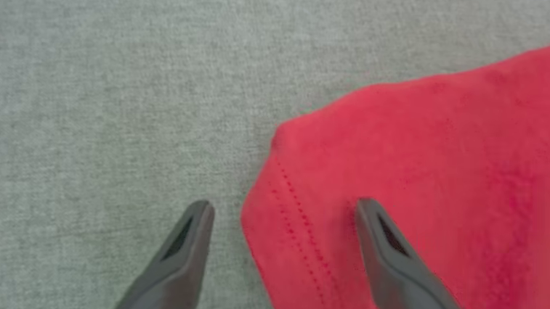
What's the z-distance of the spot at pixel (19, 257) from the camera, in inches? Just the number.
4.2

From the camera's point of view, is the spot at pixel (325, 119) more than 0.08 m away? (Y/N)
Y.

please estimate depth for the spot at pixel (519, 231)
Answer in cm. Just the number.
12.9

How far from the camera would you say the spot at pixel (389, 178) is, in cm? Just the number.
12.6

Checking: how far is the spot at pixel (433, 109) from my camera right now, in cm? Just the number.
13.6

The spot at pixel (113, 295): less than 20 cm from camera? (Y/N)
Y.

